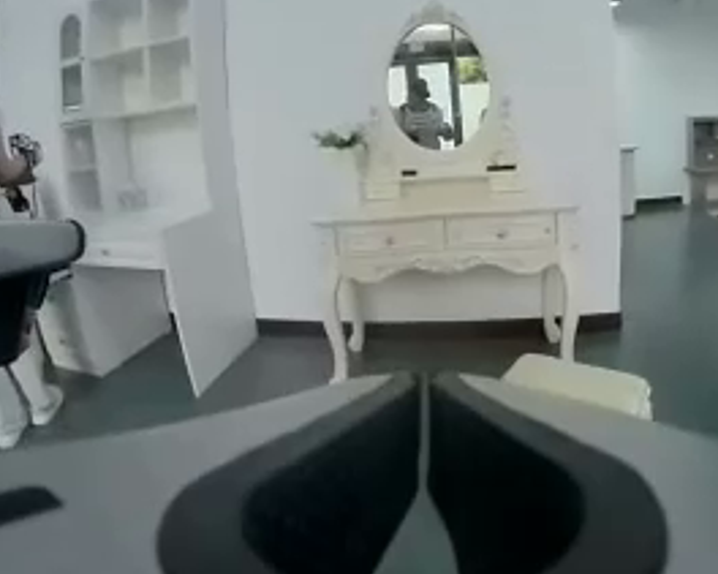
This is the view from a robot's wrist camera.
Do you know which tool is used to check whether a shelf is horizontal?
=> A spirit level
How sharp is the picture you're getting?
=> Somewhat blurry and soft
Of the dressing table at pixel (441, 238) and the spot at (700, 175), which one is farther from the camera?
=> The spot at (700, 175).
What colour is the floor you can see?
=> Dark grey, slightly greenish
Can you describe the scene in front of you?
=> I'm looking into a room with white walls and a dark floor, where an ornate dressing table with an oval mirror stands against the wall. To the left is a white desk with shelves above it, and part of a person is visible at the edge. My gripper fills the bottom of the view, with a pale padded seat just beyond it.
